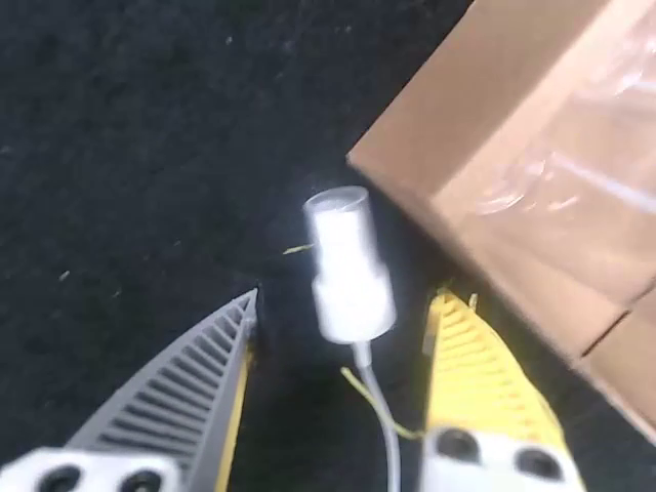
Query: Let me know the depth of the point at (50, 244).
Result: 13.2 cm
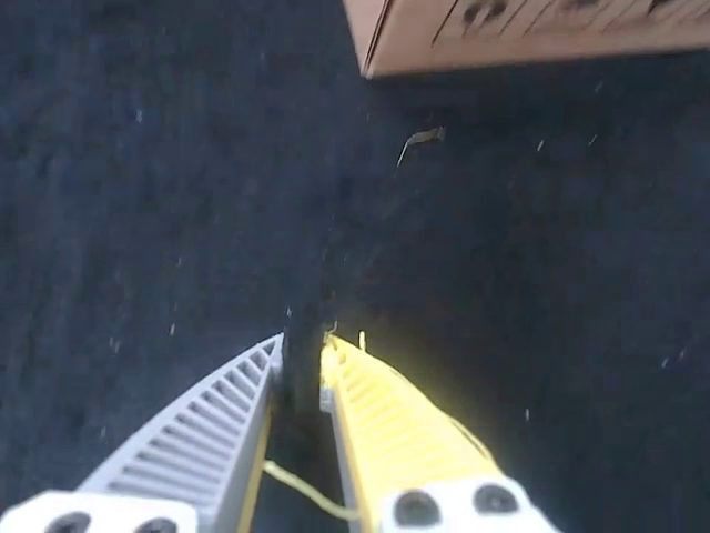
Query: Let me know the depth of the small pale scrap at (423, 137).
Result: 17.2 cm
